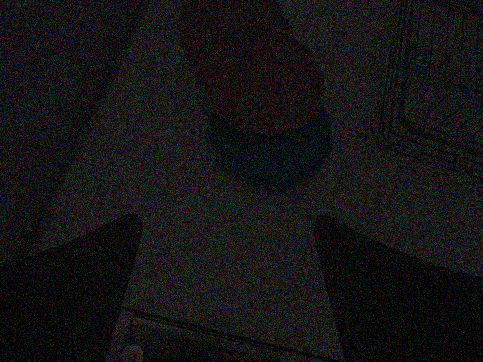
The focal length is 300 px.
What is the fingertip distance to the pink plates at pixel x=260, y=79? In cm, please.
36.1 centimeters
